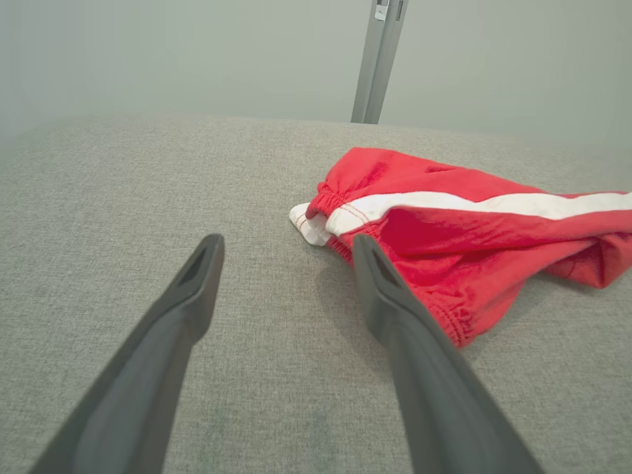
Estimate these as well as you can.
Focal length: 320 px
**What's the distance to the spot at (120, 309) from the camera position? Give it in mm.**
approximately 180 millimeters

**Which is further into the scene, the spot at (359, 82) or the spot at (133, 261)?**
the spot at (359, 82)

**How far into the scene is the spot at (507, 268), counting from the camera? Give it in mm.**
approximately 187 millimeters

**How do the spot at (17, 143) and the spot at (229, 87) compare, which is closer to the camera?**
the spot at (17, 143)

